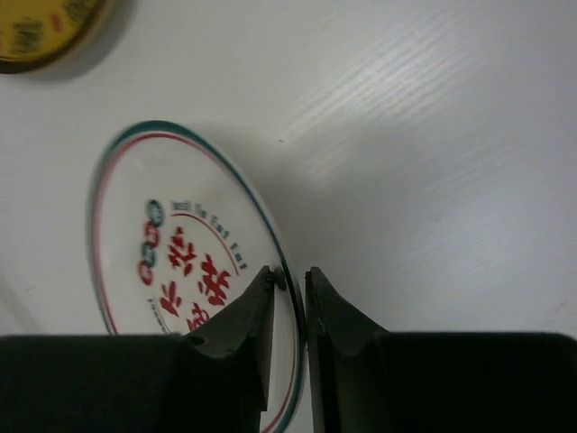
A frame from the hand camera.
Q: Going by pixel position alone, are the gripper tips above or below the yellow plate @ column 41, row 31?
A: The gripper tips appear below the yellow plate @ column 41, row 31 in the photo.
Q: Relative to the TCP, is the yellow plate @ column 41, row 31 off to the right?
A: no
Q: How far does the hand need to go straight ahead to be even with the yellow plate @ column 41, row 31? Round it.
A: 13 centimeters in the pointing direction.
